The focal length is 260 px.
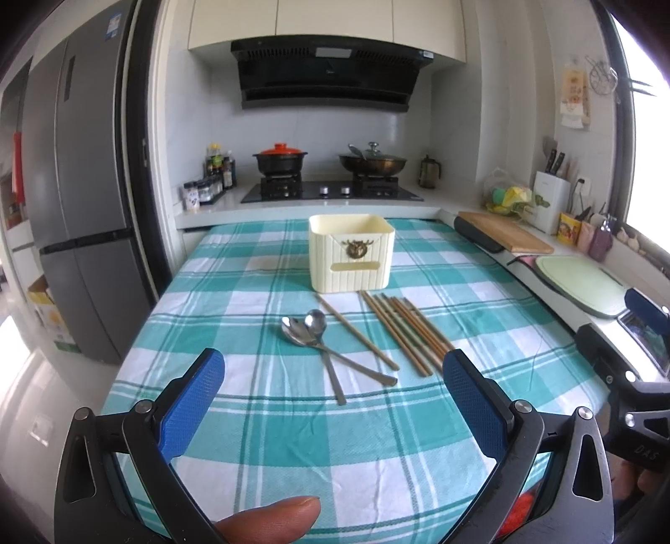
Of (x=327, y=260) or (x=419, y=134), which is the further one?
(x=419, y=134)

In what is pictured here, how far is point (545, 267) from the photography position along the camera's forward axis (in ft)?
1.575

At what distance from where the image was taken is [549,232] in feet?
2.560

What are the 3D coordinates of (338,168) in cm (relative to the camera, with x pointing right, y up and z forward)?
(3.3, 61.2, 136.5)

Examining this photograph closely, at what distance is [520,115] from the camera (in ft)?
2.495

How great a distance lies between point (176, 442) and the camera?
61mm

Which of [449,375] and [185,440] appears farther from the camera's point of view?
[449,375]

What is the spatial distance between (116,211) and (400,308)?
1.014 m

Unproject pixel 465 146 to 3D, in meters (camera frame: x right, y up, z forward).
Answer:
(0.638, 0.626, 1.006)

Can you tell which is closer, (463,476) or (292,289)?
(463,476)

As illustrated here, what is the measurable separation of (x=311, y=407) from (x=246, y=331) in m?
0.181

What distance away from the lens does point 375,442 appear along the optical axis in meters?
0.247

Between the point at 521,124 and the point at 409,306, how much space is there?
106.8 cm

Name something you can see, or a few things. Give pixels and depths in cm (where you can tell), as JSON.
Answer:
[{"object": "red-lidded pot", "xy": [279, 157], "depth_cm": 98.9}, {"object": "fridge", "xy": [80, 201]}, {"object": "stove", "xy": [331, 191]}, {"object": "cream utensil holder", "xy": [352, 257], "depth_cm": 48.1}, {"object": "wok", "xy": [373, 161], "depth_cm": 99.2}]

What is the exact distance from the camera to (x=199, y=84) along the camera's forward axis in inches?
33.38

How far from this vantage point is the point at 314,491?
0.639 ft

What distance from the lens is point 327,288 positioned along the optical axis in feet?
1.675

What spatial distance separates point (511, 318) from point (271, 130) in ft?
4.455
